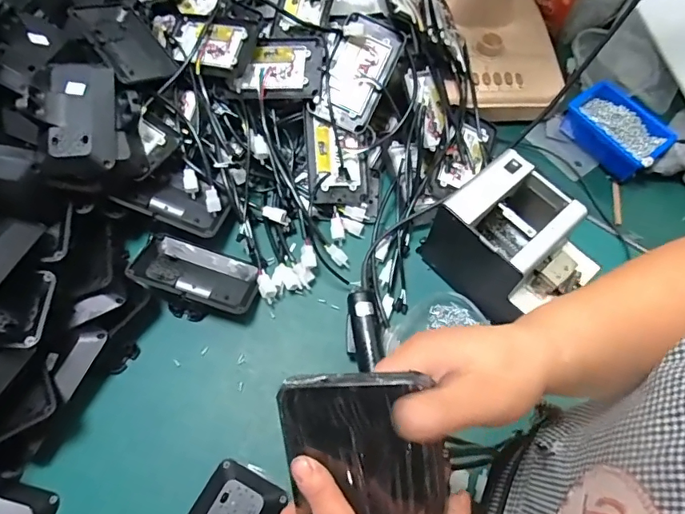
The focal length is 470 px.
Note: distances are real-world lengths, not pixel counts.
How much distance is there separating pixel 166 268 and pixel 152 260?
0.020 metres

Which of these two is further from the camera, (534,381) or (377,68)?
(377,68)

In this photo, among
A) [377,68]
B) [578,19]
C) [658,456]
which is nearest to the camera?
[658,456]

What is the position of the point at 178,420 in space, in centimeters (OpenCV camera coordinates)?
(-20.0, 20.0, 58.4)

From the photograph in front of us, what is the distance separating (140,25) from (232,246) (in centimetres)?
36.6

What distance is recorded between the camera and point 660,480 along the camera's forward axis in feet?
0.756

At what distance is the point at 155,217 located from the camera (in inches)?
25.15

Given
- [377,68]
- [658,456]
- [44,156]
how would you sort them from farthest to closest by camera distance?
[377,68] > [44,156] > [658,456]

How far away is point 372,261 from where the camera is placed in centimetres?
65.0

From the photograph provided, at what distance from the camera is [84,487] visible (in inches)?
21.45

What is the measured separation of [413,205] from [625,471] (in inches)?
19.18

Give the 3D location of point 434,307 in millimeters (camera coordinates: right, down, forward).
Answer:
(123, 68, 628)

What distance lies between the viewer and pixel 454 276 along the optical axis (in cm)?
64.0

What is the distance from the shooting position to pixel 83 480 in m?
0.549

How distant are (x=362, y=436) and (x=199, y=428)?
1.262 feet

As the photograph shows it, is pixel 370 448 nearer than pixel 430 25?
Yes

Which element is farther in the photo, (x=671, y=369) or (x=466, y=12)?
(x=466, y=12)

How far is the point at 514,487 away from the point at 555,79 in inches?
26.26

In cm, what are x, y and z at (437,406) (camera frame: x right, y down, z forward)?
(4.8, 7.6, 23.4)

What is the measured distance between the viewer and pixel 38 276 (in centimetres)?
55.0

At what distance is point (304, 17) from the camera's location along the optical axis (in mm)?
739

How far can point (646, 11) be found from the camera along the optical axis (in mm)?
762

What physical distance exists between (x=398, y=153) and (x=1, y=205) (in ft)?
1.644
